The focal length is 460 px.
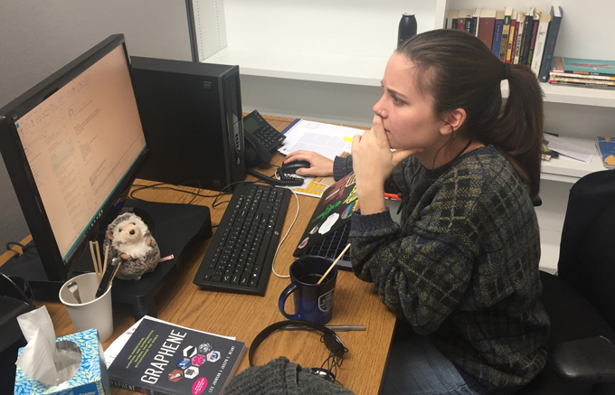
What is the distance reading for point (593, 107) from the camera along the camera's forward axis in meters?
1.95

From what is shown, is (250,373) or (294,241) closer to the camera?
(250,373)

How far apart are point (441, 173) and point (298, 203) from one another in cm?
43

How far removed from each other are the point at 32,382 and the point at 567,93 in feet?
5.99

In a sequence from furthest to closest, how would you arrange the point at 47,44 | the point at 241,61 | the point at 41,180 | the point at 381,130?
the point at 241,61, the point at 47,44, the point at 381,130, the point at 41,180

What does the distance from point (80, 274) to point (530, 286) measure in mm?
907

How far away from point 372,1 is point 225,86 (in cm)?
110

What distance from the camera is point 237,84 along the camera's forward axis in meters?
1.28

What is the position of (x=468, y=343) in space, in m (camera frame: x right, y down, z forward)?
(0.35, 0.31, 0.98)

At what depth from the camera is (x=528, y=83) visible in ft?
3.08

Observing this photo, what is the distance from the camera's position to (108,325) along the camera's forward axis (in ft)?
2.72

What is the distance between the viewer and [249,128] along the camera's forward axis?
5.16 ft

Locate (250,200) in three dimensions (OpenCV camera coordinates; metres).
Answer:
(-0.15, 0.01, 1.23)

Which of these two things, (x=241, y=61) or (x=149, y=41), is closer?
(x=149, y=41)

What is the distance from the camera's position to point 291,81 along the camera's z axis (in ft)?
7.45

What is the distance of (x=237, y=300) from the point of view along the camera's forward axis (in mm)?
948

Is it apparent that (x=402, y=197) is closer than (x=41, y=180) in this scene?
No

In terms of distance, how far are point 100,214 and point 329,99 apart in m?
1.53

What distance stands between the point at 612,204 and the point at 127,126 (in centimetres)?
121

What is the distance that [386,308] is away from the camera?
3.05 ft

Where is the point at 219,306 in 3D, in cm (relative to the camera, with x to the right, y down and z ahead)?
(-18, 22, 94)

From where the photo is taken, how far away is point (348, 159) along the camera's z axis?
55.2 inches

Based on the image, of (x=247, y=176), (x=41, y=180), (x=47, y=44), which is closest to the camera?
(x=41, y=180)
